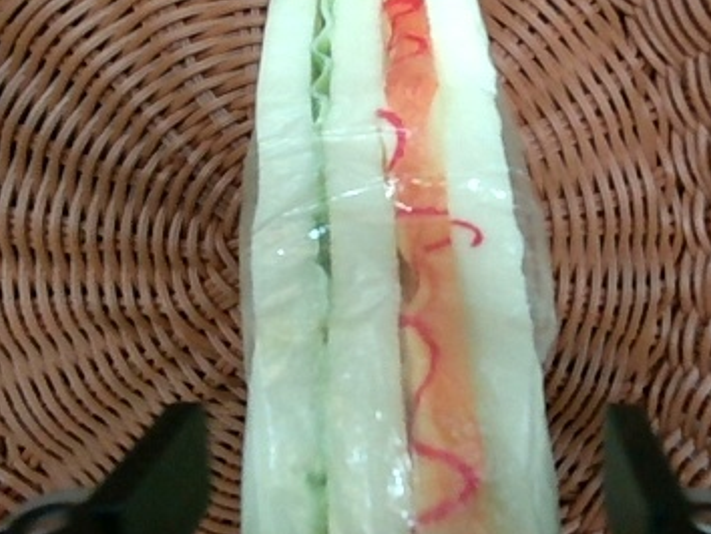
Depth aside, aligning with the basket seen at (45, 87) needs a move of 104 mm left and 68 mm up.
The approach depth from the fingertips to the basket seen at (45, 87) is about 63 mm.
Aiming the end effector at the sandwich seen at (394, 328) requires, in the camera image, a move up.
